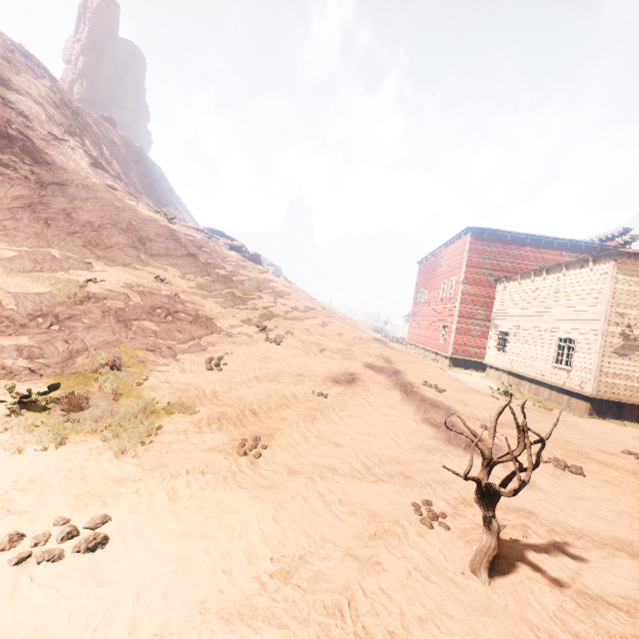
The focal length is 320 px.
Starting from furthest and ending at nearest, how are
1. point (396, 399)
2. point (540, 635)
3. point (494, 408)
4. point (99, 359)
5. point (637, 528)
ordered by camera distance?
point (494, 408)
point (396, 399)
point (99, 359)
point (637, 528)
point (540, 635)

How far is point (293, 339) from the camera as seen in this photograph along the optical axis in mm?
12078

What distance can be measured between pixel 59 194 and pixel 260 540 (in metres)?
17.3

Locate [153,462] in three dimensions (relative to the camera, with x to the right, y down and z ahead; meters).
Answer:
(-2.46, 2.12, 4.73)

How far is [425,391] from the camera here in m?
10.2

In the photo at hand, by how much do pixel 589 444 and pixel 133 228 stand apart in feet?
62.8

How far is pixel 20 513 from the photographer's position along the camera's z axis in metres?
3.37

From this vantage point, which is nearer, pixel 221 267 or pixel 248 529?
pixel 248 529

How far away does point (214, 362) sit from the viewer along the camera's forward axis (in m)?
9.31

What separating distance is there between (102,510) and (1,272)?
31.9ft

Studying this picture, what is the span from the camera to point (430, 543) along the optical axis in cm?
387

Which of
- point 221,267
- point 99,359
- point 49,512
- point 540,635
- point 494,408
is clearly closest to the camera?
point 540,635

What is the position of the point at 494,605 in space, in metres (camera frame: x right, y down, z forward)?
(1.71, 2.80, 3.13)

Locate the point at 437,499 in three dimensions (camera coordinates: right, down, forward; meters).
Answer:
(1.81, 2.76, 4.89)

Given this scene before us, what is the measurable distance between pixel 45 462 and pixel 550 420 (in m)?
14.0

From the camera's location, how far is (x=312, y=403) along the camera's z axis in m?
7.95

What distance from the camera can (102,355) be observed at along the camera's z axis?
759 cm

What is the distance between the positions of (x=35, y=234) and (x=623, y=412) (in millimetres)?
24904

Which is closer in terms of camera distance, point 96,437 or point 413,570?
point 413,570

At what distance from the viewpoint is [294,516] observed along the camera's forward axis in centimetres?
399

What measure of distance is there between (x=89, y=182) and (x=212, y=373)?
47.4ft

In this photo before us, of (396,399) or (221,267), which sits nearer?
(396,399)

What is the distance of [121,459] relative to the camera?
4691 mm
